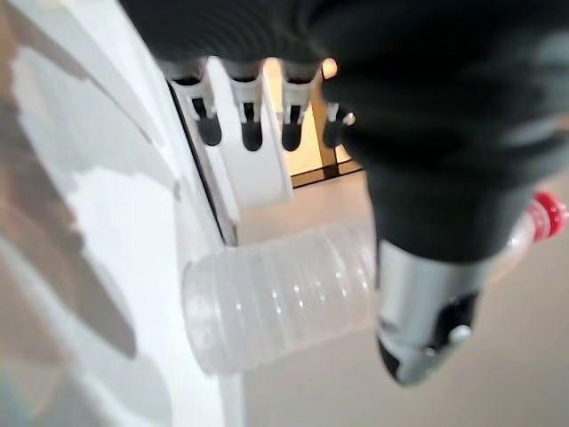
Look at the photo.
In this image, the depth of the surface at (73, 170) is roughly 65 mm.
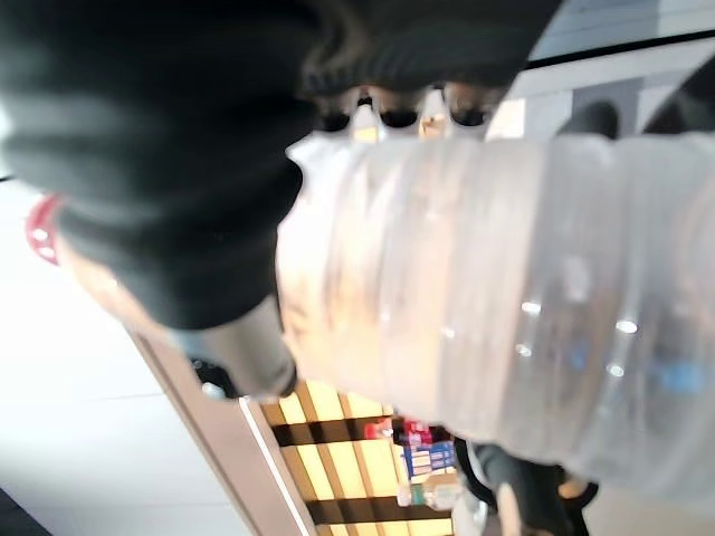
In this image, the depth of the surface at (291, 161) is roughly 64 mm.
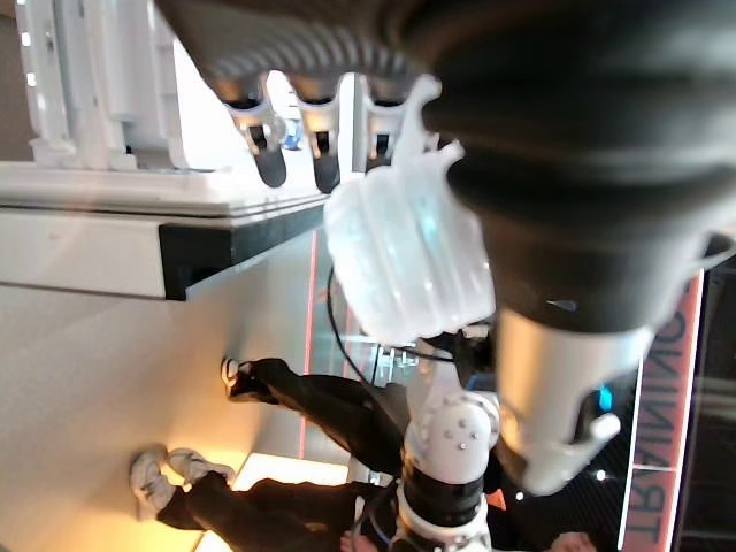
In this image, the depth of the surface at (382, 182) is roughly 134 mm.
